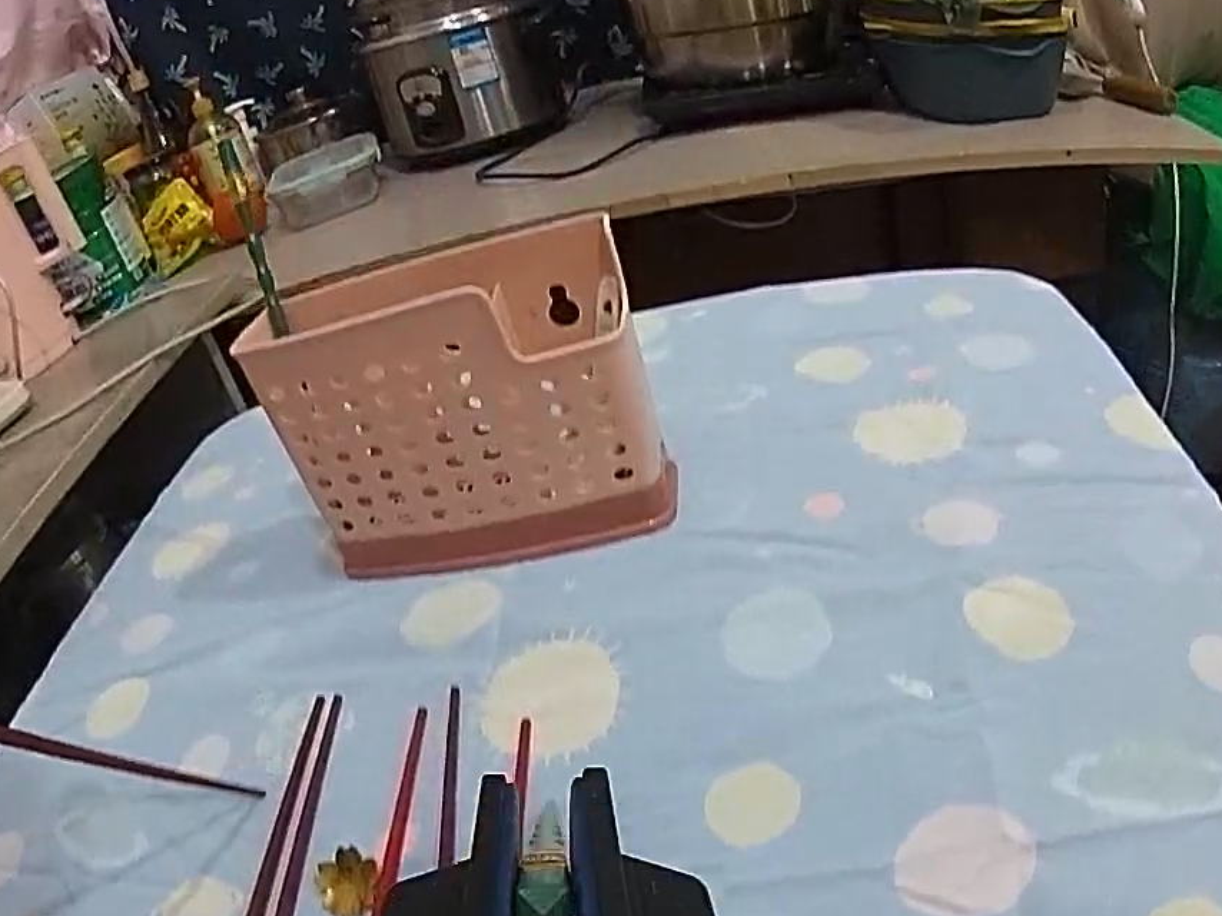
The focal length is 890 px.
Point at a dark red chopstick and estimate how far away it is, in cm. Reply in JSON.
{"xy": [266, 879], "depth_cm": 34.0}
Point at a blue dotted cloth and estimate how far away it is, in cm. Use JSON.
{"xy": [973, 712], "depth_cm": 30.1}
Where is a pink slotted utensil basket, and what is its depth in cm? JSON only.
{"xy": [457, 401], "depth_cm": 39.8}
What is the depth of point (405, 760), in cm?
37.0
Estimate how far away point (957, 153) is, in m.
0.70
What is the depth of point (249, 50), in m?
1.21
